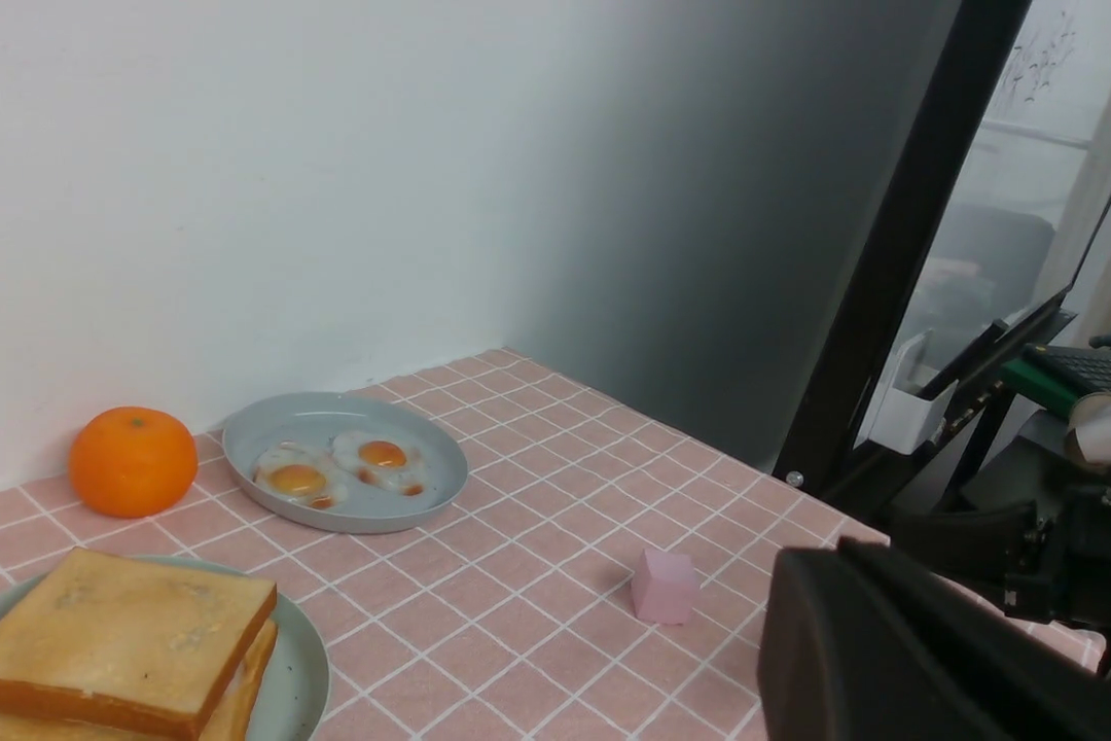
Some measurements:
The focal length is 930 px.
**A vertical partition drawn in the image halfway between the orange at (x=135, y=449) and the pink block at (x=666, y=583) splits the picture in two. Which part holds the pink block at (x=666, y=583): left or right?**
right

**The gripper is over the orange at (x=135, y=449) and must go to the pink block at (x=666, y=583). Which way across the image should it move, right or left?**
right

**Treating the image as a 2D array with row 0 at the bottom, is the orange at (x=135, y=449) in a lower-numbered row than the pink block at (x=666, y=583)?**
no

